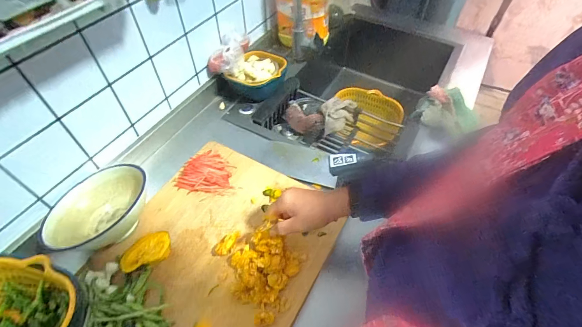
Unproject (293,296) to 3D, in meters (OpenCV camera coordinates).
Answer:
(0.005, 0.208, 0.480)

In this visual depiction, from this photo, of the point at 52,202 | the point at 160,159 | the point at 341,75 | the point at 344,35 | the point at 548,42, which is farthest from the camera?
the point at 548,42

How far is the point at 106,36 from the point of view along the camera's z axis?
51.7cm

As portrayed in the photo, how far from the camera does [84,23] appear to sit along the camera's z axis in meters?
0.47

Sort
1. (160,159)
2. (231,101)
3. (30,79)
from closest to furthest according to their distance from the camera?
(30,79), (160,159), (231,101)

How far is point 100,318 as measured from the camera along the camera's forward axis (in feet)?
1.45

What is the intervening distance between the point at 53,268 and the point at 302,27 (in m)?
0.79

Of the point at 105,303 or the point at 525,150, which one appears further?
the point at 105,303

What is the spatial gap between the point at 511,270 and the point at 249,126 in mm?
635

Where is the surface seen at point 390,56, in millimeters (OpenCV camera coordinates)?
(435, -469, 1347)

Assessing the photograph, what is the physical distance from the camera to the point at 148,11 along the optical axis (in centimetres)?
56.7

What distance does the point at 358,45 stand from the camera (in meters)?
1.19

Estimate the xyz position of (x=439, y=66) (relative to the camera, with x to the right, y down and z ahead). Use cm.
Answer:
(71.9, -47.3, 149.6)

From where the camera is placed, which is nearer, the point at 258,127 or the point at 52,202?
the point at 52,202

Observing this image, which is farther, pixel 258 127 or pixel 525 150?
pixel 258 127

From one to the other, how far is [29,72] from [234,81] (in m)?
0.40

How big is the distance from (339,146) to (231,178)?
331 mm

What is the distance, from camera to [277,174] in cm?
63.5

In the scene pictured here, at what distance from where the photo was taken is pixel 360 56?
124.6 cm

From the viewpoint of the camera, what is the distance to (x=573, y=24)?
1.85 metres

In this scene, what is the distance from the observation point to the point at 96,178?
566mm

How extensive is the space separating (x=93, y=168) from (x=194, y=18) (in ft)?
1.29

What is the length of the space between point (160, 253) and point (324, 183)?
331 mm
